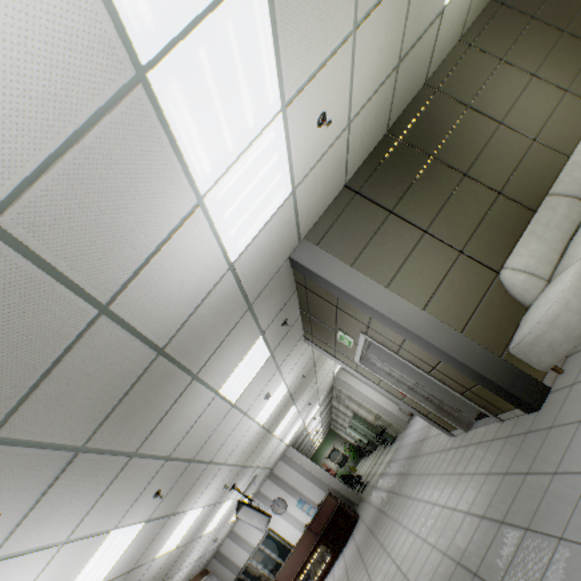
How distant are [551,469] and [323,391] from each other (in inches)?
484

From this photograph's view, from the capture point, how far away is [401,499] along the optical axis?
8.02 meters

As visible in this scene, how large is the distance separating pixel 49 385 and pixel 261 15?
2.63 m

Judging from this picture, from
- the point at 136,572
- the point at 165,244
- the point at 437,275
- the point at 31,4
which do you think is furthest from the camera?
the point at 136,572

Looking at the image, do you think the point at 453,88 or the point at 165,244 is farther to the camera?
the point at 453,88

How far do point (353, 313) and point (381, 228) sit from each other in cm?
112

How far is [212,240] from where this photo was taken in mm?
3594

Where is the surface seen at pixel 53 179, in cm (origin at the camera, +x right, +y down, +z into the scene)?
(-108, -49, 217)

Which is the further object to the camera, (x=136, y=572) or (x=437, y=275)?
(x=136, y=572)

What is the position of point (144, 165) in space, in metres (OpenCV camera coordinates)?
(-0.80, -0.68, 2.59)

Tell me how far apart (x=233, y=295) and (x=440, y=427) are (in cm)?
485

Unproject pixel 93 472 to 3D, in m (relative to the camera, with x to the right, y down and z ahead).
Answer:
(-1.78, 1.69, 3.91)

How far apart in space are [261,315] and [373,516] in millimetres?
7306

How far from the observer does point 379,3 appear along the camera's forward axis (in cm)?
392

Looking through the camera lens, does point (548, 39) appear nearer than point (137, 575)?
Yes

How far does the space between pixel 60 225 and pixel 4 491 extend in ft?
6.57

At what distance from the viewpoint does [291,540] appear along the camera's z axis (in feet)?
46.7

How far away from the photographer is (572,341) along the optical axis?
395 centimetres

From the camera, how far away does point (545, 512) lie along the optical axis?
2854mm

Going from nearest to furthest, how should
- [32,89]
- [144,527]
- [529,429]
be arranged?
[32,89] < [529,429] < [144,527]

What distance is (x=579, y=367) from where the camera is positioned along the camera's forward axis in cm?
396

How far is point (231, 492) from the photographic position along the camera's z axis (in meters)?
10.4

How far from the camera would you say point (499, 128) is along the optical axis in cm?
578
